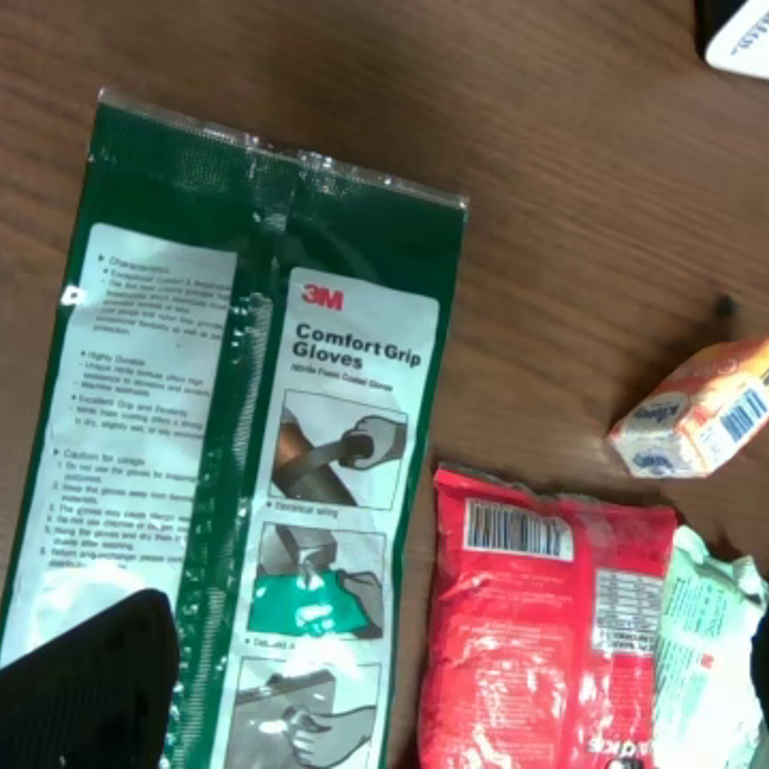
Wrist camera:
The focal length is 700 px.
- TCP to the red snack bag at pixel [552, 562] along tool axis: 13.7 cm
- fingertip distance (the orange packet): 21.7 cm
- the red snack bag at pixel [552, 562] offset from gripper (L/R): 3.6 cm right
